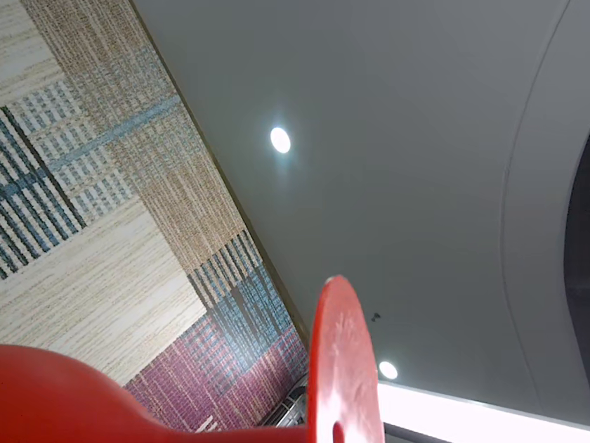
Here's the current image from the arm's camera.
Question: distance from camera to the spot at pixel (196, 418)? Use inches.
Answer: 28.7 in

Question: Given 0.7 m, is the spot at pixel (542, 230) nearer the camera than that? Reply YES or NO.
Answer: NO

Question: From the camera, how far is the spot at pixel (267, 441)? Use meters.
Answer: 0.112 m

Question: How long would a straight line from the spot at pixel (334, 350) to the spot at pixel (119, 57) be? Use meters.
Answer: 0.674 m

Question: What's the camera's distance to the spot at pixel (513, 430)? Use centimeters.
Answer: 56.1 cm

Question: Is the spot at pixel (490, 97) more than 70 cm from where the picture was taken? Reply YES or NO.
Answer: YES

